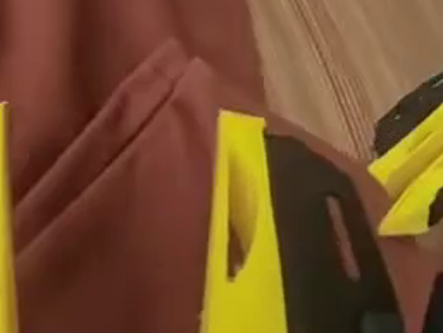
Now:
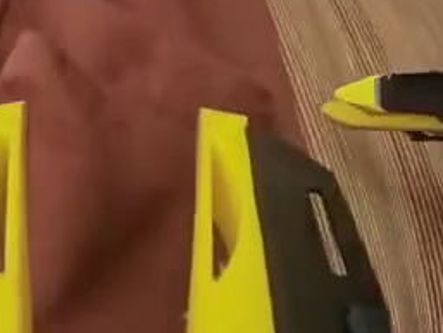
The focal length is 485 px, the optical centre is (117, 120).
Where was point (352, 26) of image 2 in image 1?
out of view
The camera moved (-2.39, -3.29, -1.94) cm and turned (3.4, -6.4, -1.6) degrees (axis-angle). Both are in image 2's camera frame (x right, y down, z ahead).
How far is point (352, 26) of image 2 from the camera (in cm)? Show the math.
In image 1: out of view, so can't triangulate
Depth by eye: about 58.7 cm
